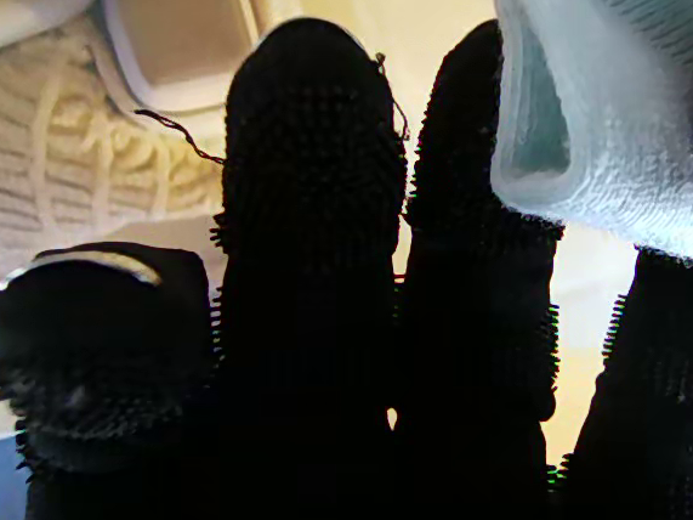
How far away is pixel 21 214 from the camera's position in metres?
0.496

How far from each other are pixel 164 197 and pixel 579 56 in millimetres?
455

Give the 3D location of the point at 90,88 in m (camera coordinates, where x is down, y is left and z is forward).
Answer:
(-0.129, 0.187, 0.517)

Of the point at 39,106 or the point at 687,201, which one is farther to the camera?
the point at 39,106

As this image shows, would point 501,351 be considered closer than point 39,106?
Yes

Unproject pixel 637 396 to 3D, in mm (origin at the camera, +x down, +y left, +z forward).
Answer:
(22, -48, 105)

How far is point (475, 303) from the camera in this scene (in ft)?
0.355

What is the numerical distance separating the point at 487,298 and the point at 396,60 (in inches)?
17.37

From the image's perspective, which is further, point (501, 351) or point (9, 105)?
point (9, 105)

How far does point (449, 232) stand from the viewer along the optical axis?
0.108 meters

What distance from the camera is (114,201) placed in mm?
505

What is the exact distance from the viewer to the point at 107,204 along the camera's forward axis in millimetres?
503

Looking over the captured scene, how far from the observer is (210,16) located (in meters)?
0.508

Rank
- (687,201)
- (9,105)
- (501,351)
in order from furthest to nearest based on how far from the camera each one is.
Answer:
(9,105) → (501,351) → (687,201)

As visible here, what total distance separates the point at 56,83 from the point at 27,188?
8.1cm

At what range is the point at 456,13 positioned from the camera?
511mm

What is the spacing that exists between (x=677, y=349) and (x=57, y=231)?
46.7 cm

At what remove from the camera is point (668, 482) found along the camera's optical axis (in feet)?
0.329

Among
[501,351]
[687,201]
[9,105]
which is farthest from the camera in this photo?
[9,105]

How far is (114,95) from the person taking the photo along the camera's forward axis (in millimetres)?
518

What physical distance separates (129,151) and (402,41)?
0.222 meters

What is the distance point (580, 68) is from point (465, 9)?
468 millimetres

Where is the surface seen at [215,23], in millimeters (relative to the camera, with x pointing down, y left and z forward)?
(-179, 97, 508)
